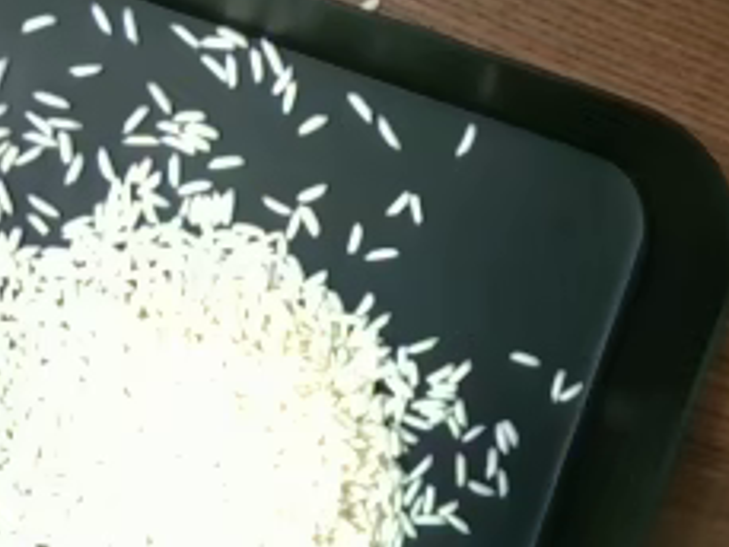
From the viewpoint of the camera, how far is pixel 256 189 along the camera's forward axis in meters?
0.21

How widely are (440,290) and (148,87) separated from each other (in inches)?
2.71

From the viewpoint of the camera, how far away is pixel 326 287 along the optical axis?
0.21 m

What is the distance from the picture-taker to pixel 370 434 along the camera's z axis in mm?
219

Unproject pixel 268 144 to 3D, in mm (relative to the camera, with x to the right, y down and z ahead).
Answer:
(-18, -25, 212)

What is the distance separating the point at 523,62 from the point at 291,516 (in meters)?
0.11

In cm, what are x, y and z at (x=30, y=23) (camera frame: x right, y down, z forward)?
(-6.2, -4.7, 21.4)

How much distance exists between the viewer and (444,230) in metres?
0.21

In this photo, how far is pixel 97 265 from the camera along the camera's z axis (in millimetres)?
220

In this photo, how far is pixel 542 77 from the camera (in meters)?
0.20

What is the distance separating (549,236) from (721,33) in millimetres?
54

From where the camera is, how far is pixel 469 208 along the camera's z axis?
0.688 feet

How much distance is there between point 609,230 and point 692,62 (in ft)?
0.13

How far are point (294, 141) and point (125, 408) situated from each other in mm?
65

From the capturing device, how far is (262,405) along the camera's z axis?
221 mm

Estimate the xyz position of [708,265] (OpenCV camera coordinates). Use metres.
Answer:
(0.070, -0.002, 0.204)

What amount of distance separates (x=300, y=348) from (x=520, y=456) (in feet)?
0.17

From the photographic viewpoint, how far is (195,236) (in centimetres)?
21.7
